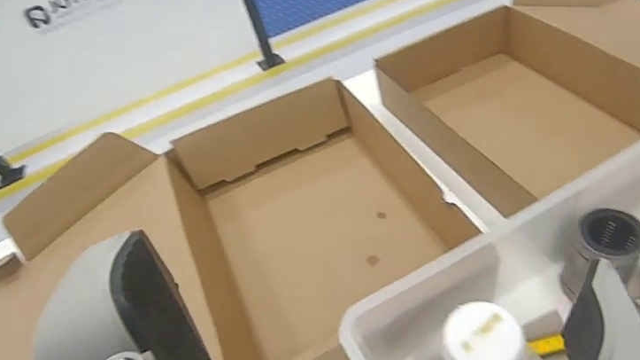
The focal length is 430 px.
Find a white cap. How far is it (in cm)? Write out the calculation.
Location: (483, 343)
Endpoints: (443, 348), (525, 348)
Apparent size = 525 - 443 = 82 px
Actual size ≈ 3.0 cm
Distance = focal length * actual size / apparent size = 430 * 3.0 / 82 = 15.7 cm
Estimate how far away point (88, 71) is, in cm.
203.2
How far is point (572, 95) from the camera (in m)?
0.525
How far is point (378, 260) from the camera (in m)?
0.412
